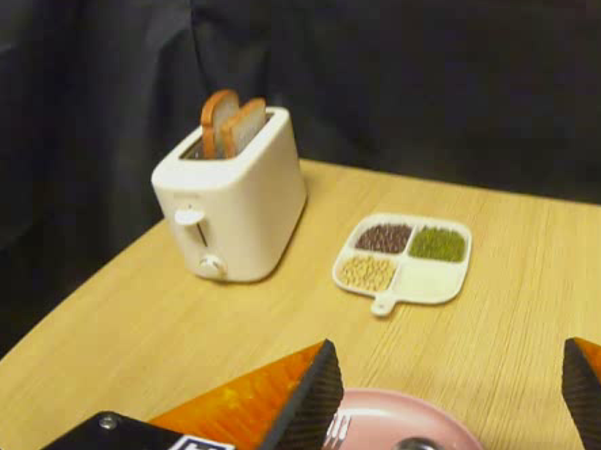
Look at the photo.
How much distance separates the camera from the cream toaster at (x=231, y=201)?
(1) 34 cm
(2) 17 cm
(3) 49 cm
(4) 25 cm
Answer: (3) 49 cm
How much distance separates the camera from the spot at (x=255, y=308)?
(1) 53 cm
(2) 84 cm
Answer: (1) 53 cm
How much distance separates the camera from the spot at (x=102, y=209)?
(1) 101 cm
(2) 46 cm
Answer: (1) 101 cm
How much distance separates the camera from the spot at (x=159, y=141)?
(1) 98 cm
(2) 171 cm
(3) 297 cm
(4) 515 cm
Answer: (1) 98 cm
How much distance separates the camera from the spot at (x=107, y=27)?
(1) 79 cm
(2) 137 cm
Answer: (1) 79 cm
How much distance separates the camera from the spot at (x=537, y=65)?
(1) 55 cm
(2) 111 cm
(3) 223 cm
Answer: (1) 55 cm
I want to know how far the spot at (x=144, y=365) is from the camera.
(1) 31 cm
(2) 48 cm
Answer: (2) 48 cm
